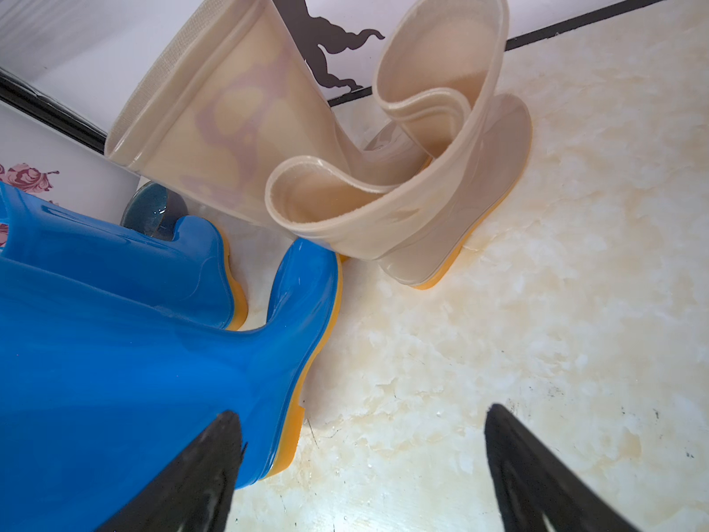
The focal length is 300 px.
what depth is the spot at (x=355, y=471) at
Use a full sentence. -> The distance between the lens and the spot at (x=355, y=471) is 342 millimetres.
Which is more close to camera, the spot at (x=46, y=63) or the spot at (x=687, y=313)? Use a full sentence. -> Of the spot at (x=46, y=63) and the spot at (x=687, y=313), the shallower in depth is the spot at (x=687, y=313).
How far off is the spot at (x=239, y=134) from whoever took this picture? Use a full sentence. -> The spot at (x=239, y=134) appears at a camera distance of 251 millimetres.
